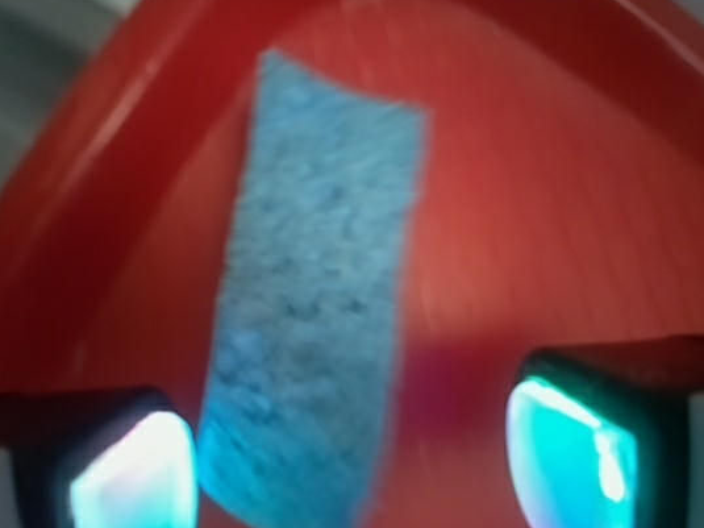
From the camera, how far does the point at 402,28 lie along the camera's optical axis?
0.287 ft

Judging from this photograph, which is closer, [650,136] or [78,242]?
[78,242]

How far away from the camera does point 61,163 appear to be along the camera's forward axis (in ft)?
0.217

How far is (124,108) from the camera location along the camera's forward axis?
0.069 m

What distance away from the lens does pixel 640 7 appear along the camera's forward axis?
0.081 meters

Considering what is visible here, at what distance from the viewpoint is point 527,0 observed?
86mm

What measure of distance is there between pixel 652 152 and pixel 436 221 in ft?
0.176

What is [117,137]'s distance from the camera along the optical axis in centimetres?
7.0

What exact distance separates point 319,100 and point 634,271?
74 millimetres

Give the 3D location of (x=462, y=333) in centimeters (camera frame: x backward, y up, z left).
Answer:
(-8.3, -1.3, -2.1)

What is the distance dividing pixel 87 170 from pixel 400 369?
0.063m

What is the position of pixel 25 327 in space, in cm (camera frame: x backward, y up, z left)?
(-6.9, -1.1, 5.4)

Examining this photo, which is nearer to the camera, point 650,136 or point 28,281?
point 28,281

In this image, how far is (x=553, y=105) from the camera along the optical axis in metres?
0.090

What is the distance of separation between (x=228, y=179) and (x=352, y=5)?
0.044 metres

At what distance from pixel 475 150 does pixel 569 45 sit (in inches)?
1.26

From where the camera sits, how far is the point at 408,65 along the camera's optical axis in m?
0.087

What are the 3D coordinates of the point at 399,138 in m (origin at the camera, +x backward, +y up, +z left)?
(-0.085, 0.025, -0.009)

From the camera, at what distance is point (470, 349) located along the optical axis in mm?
83

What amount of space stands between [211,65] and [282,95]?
0.045 ft
